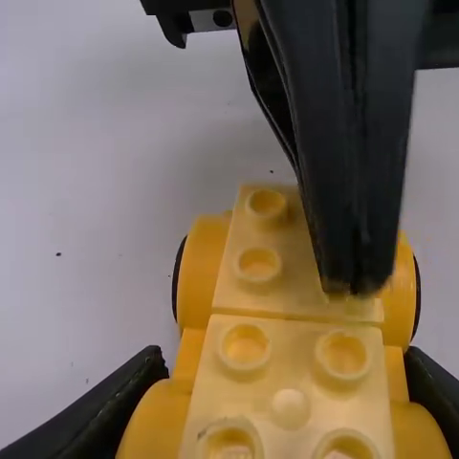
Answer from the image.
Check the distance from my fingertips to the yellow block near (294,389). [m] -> 0.035 m away.
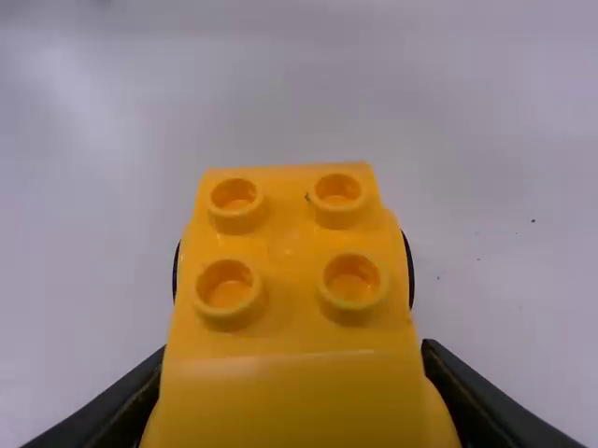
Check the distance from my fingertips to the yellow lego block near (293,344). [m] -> 0.034 m away.
